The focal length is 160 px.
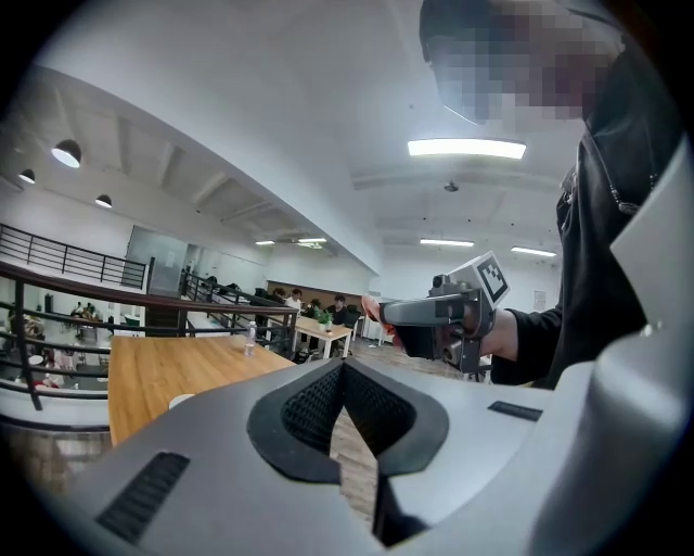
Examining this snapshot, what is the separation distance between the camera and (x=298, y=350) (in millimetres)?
2657

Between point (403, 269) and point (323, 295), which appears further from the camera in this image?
point (323, 295)

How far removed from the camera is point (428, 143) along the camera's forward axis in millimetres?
1112

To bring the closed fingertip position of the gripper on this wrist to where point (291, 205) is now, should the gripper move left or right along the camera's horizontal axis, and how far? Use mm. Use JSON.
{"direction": "left", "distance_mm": 546}

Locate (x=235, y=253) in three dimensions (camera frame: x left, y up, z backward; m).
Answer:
(4.035, 1.009, -5.400)

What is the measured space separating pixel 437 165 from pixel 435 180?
244 mm

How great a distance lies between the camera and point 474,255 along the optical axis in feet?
12.357

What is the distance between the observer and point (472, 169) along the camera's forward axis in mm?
1739

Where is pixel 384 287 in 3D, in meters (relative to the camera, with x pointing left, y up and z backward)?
(-1.104, -0.181, -4.537)

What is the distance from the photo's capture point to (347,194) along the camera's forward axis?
2.537 metres

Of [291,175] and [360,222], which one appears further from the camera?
[360,222]

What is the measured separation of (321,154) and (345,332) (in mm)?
2395

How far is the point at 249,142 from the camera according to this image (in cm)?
100.9

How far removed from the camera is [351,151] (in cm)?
203.8

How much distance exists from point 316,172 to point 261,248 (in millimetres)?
5207

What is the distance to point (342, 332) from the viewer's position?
7.052 feet

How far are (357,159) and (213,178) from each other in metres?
3.425

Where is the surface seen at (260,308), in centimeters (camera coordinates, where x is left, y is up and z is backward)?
(77.5, -25.9, -140.8)

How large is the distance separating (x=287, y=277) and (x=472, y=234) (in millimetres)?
5752

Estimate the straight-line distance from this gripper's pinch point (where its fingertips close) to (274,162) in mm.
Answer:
1772

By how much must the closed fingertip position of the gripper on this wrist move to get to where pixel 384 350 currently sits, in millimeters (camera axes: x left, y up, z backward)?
(-977, -1687, -3773)

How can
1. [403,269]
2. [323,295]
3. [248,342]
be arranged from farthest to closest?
[323,295]
[403,269]
[248,342]

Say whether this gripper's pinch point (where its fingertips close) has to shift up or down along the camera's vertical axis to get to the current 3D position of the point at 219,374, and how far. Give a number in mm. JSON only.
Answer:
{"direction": "down", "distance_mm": 397}

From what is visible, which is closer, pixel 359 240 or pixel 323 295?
pixel 359 240

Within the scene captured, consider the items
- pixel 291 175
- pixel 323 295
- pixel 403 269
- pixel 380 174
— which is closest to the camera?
pixel 291 175

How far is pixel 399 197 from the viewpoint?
2.808 m

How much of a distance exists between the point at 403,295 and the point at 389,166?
124.78 inches
